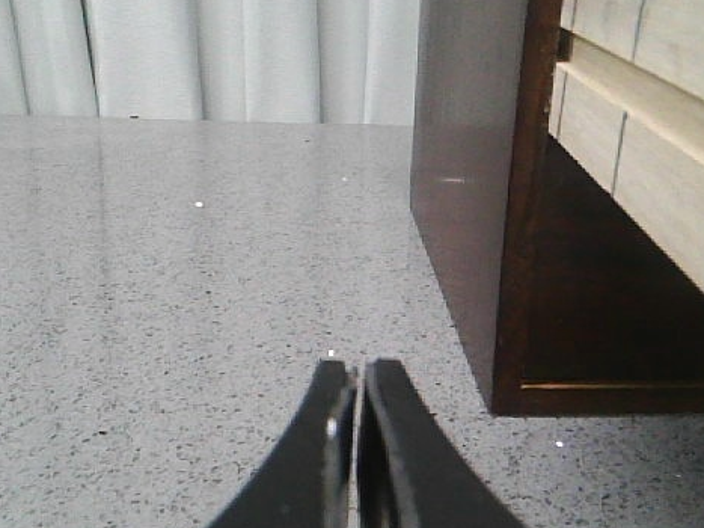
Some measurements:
Input: Estimate the camera's range to the surface at (486, 278). In inches, please.
Output: around 11.7 in
Input: How far is the surface at (160, 276) away from the surface at (103, 383) (inches)?
Output: around 4.2 in
Input: Hey, which is nearer the camera, the surface at (425, 275) or the surface at (528, 71)?
Output: the surface at (528, 71)
Input: How much distance separates the camera from the surface at (103, 383) (inches)?
Output: around 12.5 in
Input: Let me know the depth of the surface at (160, 276). In inches, please.
Output: around 16.3 in
Input: please estimate depth for the surface at (27, 371)
In inches, please.
Output: around 12.8 in
Input: Please tell me the depth of the surface at (145, 516) as seen from the camera. In inches, please.
Output: around 9.8 in
